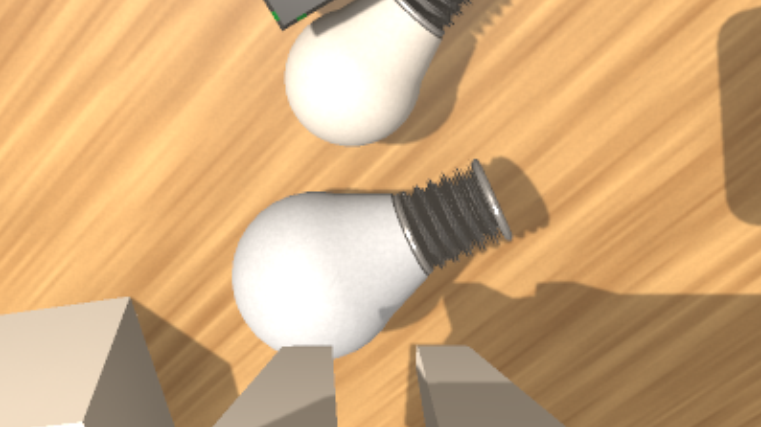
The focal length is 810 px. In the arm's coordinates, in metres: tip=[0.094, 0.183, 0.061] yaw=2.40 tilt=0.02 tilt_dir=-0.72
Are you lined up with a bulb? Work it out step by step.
Bulb: at (355, 257)
Going straight down, the gripper lands at: (365, 256)
Gap right in the picture ≈ -0.001 m
Gap up in the picture ≈ 0.000 m
Picture right, in the arm's axes = (cos(yaw), sin(yaw)) = (cos(2.40), sin(2.40)) = (-0.737, 0.675)
Picture up, in the arm's axes = (-sin(yaw), cos(yaw)) = (-0.675, -0.737)
Move = gap right × picture right + gap up × picture up = -0.001 × (-0.737, 0.675) + 0.000 × (-0.675, -0.737) = (0.001, -0.001) m
Goal = tip + move = (0.094, 0.183) + (0.001, -0.001) = (0.095, 0.182) m
Length of the move = √(0.001² + (-0.001)²) = 0.001 m
Lined up (within 0.02 m)? 0.001 < 0.02, so yes
